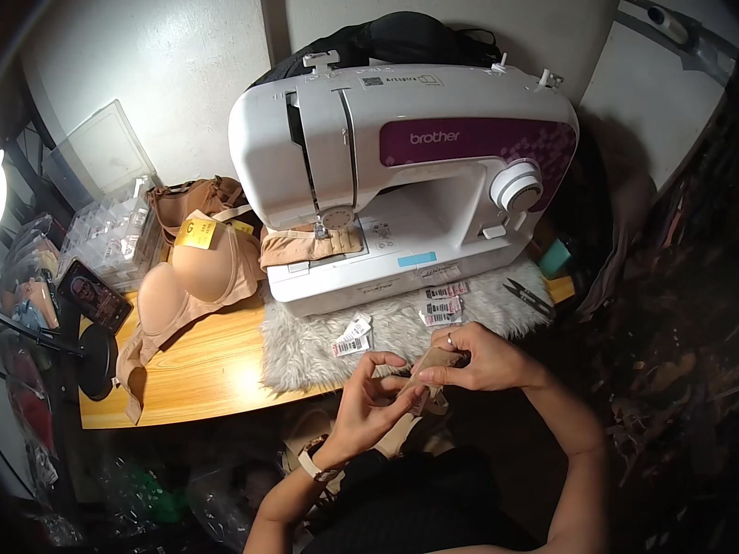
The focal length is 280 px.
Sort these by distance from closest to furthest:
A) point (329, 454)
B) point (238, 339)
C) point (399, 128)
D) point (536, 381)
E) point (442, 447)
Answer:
1. point (399, 128)
2. point (536, 381)
3. point (329, 454)
4. point (238, 339)
5. point (442, 447)

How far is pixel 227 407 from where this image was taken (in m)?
0.335

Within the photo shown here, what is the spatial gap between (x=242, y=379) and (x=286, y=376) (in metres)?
0.071

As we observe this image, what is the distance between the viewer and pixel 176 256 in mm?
316

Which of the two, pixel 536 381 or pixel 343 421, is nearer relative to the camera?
pixel 536 381

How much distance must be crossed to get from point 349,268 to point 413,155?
0.163m

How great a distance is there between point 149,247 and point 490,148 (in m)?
0.526

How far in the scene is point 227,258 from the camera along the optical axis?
1.076ft

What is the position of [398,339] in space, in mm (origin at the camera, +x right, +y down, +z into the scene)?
(39, 84, 375)

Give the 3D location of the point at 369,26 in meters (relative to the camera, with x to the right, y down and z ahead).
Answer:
(-0.006, -0.322, 0.257)

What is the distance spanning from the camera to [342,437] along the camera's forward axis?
0.260 metres

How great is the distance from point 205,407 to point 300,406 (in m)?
0.243

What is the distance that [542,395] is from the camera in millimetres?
240

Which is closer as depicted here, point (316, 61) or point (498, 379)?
point (316, 61)

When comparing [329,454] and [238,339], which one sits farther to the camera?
[238,339]

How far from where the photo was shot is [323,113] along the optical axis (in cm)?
16.9

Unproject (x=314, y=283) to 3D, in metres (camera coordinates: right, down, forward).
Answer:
(-0.063, 0.007, 0.324)

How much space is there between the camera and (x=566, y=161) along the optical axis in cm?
24.2

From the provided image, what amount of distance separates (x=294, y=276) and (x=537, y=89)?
0.344 m

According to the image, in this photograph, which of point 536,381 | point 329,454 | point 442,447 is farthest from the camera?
point 442,447

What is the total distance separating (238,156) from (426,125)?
0.453ft

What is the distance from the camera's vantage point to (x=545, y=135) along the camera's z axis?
20.8cm

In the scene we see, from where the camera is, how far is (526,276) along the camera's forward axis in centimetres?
41.8
